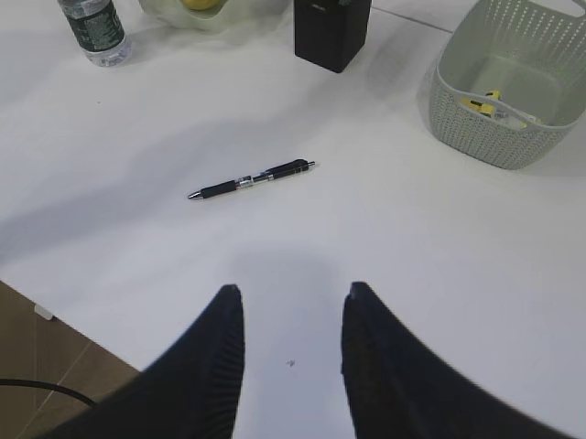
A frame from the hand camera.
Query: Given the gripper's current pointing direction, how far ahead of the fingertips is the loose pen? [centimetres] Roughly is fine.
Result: about 37cm
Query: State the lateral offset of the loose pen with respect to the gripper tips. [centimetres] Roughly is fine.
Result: left: 4cm
